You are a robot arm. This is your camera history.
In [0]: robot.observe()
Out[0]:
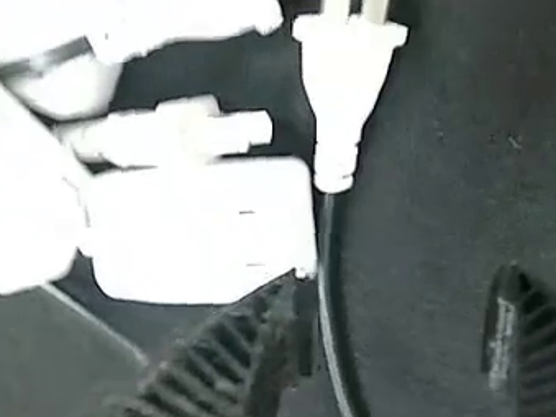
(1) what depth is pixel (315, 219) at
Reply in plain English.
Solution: Maybe 18 centimetres.
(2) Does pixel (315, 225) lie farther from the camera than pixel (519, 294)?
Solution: Yes
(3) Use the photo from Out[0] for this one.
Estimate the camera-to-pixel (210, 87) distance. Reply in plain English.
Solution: Roughly 18 centimetres.
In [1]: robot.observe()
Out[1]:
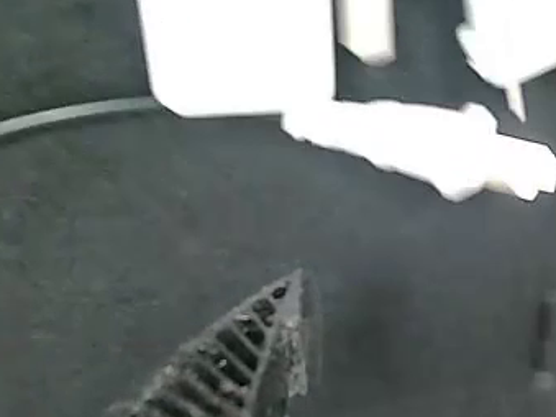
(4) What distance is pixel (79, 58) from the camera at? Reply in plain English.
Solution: Maybe 14 centimetres.
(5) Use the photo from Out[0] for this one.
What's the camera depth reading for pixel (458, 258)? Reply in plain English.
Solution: Close to 17 centimetres.
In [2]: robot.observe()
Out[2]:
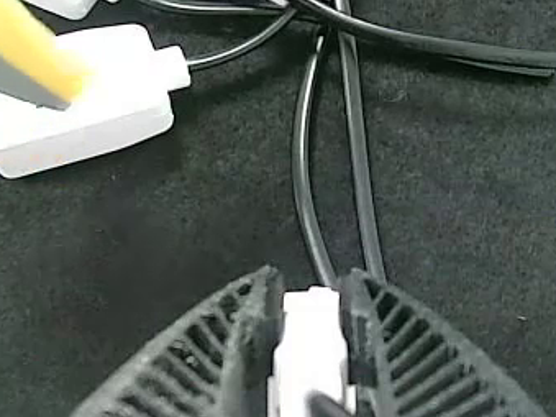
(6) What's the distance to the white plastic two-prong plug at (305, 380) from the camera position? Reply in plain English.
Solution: 12 centimetres from the camera.
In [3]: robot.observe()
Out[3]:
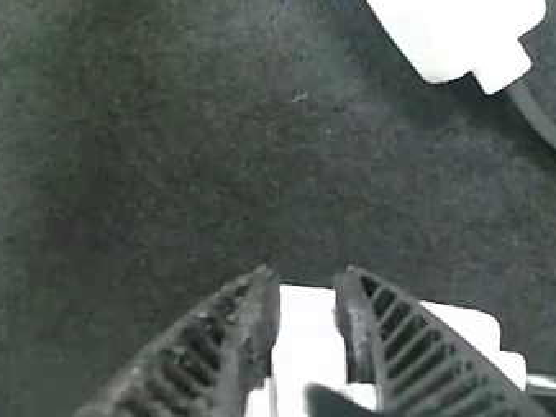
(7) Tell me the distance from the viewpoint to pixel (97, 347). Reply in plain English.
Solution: 16 centimetres, roughly.
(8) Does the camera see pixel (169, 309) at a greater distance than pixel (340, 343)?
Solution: Yes
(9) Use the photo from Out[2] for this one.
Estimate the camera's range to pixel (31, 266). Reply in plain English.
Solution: 21 centimetres.
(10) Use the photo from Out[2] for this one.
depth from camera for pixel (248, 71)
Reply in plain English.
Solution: Approximately 22 centimetres.
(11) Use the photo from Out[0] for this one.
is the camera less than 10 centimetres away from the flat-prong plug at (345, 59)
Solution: No
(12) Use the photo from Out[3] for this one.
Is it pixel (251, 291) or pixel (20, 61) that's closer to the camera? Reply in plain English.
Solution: Pixel (251, 291), it seems.
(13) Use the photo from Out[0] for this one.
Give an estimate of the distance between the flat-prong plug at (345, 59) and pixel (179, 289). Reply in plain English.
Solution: That's roughly 6 centimetres.
